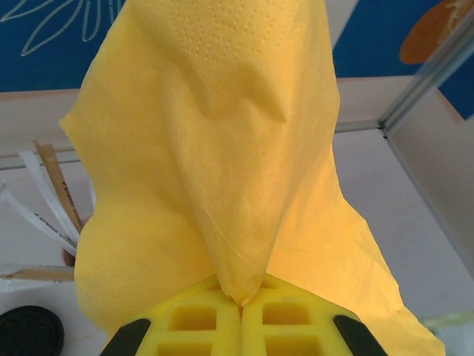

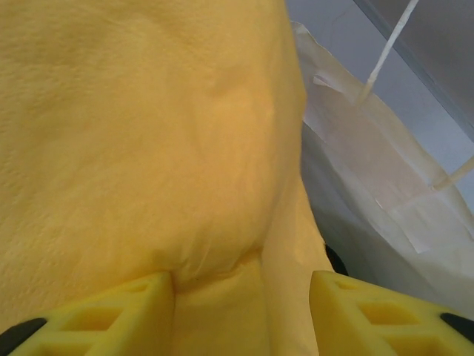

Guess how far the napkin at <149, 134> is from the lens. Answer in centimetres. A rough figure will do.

~9 cm

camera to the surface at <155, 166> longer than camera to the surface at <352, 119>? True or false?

false

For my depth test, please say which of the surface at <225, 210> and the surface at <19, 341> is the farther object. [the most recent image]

the surface at <225, 210>

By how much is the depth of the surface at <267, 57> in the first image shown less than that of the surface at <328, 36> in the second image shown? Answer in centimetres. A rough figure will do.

44 cm

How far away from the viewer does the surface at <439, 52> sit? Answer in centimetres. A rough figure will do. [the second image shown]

~51 cm

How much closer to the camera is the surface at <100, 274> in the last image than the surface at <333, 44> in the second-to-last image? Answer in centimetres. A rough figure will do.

42 cm

